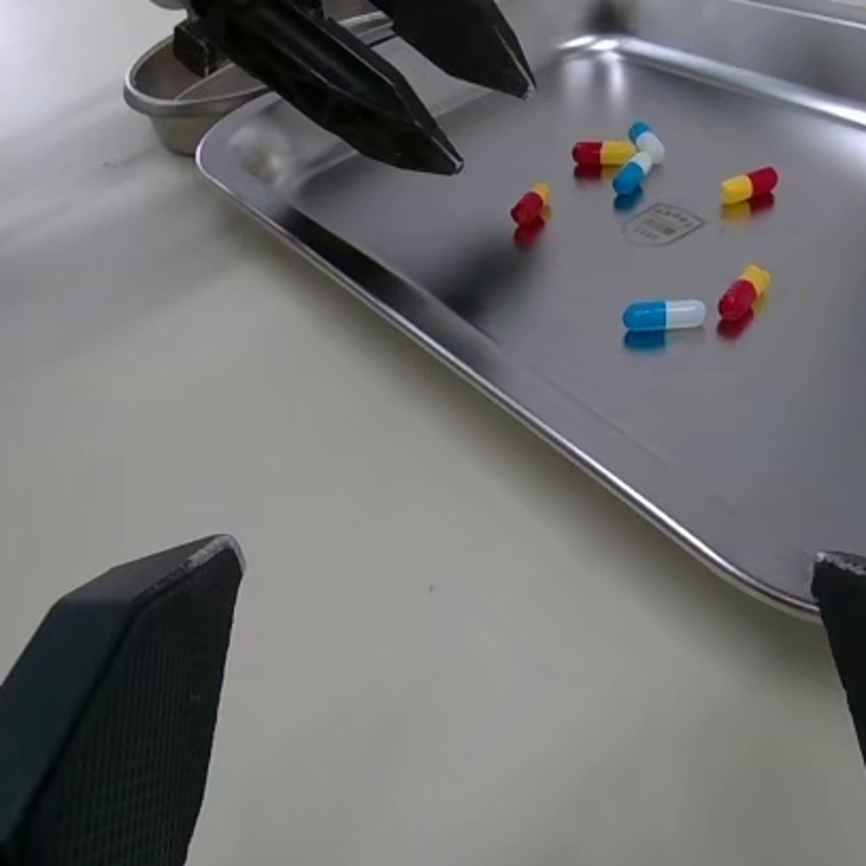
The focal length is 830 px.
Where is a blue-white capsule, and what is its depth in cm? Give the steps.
Location: (645, 313)
Edge pixels: (624, 318), (704, 313)
Apparent size = sqrt((704 - 624)^2 + (318 - 313)^2) = 80 px
Physical size ≈ 2.2 cm
Depth = focal length * physical size / apparent size = 830 * 2.2 / 80 = 22.8 cm
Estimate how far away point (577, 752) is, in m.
0.152
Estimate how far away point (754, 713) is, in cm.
15.0
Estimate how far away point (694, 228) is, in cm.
25.6
